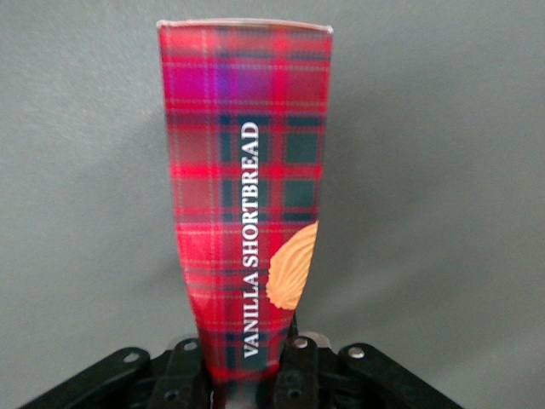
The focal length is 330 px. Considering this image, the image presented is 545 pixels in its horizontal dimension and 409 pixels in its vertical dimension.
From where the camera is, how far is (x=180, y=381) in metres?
0.091

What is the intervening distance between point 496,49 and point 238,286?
8.15 inches

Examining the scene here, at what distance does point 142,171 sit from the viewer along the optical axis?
0.632 ft

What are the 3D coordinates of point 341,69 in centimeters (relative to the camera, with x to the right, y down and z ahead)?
(3.8, -7.9, 18.7)

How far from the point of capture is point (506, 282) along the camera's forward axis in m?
0.257

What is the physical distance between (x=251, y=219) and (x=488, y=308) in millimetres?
255

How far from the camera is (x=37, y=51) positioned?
16.7cm

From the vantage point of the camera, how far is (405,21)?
0.601ft

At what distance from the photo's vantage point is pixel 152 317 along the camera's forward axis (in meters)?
0.225

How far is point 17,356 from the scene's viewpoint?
222mm

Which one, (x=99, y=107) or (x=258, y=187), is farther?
(x=99, y=107)

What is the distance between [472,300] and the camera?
25.8cm

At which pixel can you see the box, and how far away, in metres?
(248,197), 0.097 metres

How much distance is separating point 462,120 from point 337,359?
17.3cm

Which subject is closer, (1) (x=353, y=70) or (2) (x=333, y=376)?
(2) (x=333, y=376)

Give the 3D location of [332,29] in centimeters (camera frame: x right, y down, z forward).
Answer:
(3.2, -9.8, 18.0)

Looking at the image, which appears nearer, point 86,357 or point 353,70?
point 353,70

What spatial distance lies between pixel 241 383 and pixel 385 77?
0.175m
